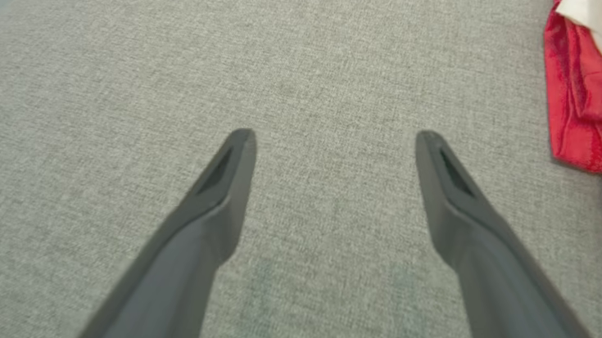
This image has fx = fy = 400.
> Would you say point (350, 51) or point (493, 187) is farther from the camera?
point (350, 51)
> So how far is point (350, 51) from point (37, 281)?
0.163 metres
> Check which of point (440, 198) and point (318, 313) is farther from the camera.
point (318, 313)
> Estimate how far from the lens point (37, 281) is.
0.151 metres
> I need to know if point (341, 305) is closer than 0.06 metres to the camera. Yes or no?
no
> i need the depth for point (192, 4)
0.225 metres
